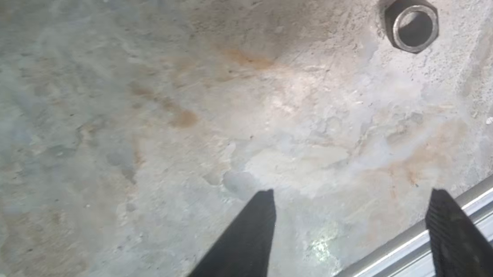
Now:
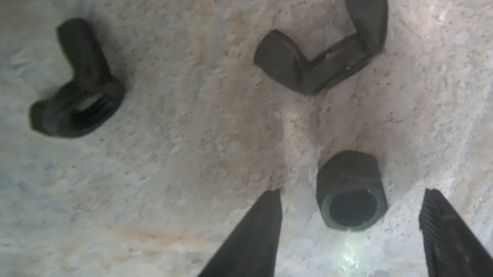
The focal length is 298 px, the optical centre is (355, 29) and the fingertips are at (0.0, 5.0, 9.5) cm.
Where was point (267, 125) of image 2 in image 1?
out of view
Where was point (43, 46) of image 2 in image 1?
out of view
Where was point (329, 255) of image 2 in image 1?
[380, 94]
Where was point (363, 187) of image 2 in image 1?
[425, 11]
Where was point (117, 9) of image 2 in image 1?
out of view
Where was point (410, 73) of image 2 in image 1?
out of view
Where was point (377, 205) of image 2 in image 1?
[432, 28]
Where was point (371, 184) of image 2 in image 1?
[429, 10]
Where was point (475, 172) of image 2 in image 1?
out of view
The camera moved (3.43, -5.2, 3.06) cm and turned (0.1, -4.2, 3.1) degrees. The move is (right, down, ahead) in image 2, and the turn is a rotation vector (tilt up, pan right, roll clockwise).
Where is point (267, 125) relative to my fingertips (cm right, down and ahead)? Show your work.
In image 1: out of view, so can't triangulate
Depth by eye: about 9.0 cm
Right of the camera: about -2.6 cm
Down from the camera: about 2.7 cm
Offset = (right, down, depth) - fingertips = (-2.6, 2.7, 9.0) - (0.0, 5.0, 9.5) = (-2.6, -2.3, -0.5) cm
Between the fingers? no
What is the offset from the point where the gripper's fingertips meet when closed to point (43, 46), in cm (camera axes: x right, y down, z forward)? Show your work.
In image 1: out of view, so can't triangulate
Depth by eye: about 7.8 cm
Right of the camera = (x - centre x) * depth / focal length = (43 - 355) * 7.8 / 298 = -8.2 cm
Down from the camera = (y - centre y) * depth / focal length = (46 - 29) * 7.8 / 298 = 0.4 cm
Offset = (right, down, depth) - fingertips = (-8.2, 0.4, 7.8) - (0.0, 5.0, 9.5) = (-8.2, -4.6, -1.7) cm
Between the fingers? no
